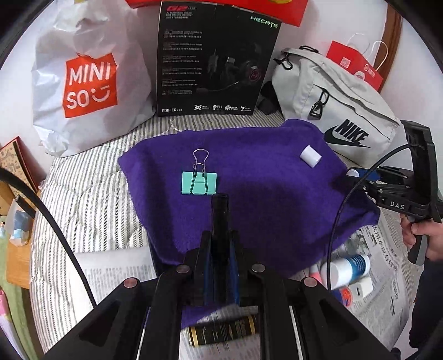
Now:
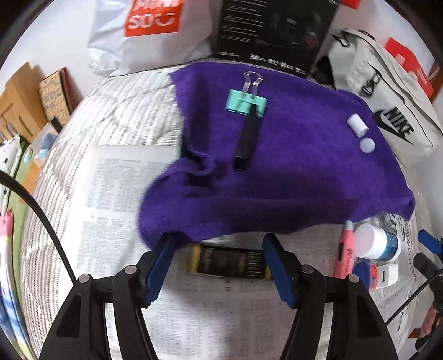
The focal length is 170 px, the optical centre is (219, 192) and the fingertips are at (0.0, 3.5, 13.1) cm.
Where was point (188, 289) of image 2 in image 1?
[197, 356]
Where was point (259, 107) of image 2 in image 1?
[211, 183]
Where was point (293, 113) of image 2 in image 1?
[244, 168]
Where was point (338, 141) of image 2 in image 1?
[293, 182]
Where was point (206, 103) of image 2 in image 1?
[162, 195]
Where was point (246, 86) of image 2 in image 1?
[196, 166]
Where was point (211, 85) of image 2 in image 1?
[162, 168]
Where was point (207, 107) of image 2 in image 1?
[164, 198]
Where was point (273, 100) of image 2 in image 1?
[222, 161]
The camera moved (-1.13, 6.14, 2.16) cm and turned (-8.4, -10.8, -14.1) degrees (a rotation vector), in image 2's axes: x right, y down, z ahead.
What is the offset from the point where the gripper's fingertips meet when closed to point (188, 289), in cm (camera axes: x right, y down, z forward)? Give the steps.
Match in image 1: (197, 356)
Lens distortion: too large to triangulate
Depth: about 11.0 cm
Right of the camera: about -2.3 cm
Down from the camera: about 7.2 cm
Offset = (right, down, depth) - fingertips = (-2.3, 7.2, 11.0) - (0.0, 3.5, 13.1) = (-2.3, 3.7, -2.1) cm
Would closing now pinch that exact spot? no
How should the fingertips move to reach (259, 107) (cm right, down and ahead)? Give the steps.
Match in image 1: (211, 183)
Lens distortion: too large to triangulate
Depth: about 17.7 cm
Right of the camera: about 4.7 cm
Down from the camera: about -9.9 cm
Offset = (right, down, depth) - fingertips = (4.7, -9.9, 17.7) - (0.0, 3.5, 13.1) = (4.7, -13.4, 4.6) cm
Would closing now pinch that exact spot? no
